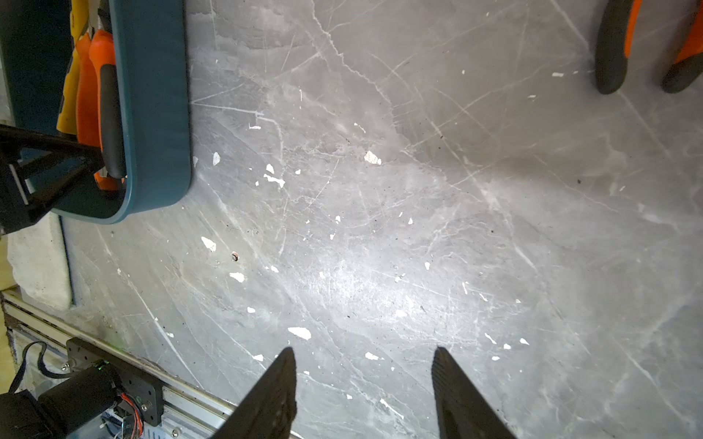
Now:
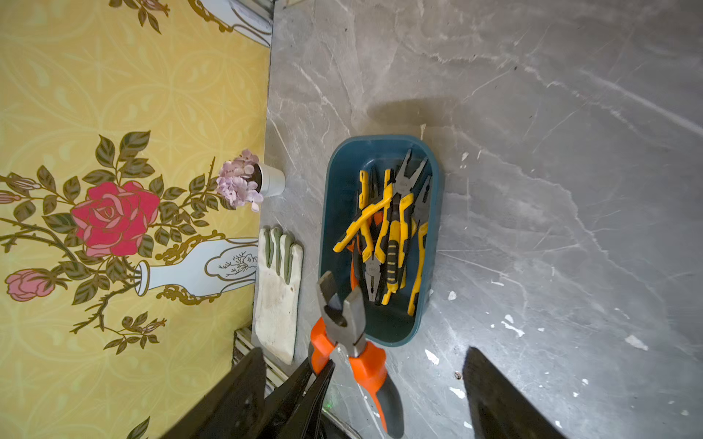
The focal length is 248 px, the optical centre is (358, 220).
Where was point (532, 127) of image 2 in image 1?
out of view
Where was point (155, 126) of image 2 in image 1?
out of view
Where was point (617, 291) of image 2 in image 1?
[355, 101]
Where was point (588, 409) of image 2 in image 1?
[343, 248]
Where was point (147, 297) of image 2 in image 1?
out of view
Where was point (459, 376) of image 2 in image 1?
[236, 257]
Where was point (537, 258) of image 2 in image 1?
[285, 82]
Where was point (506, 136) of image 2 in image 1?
out of view
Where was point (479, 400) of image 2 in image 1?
on the gripper
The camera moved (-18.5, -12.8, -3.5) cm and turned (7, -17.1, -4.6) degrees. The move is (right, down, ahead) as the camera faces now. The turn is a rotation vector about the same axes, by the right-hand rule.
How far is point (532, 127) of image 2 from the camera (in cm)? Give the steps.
In image 1: out of view, so can't triangulate
Estimated depth ≈ 27.5 cm
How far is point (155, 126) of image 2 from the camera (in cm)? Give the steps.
In image 1: out of view, so can't triangulate
Estimated depth ≈ 44.0 cm
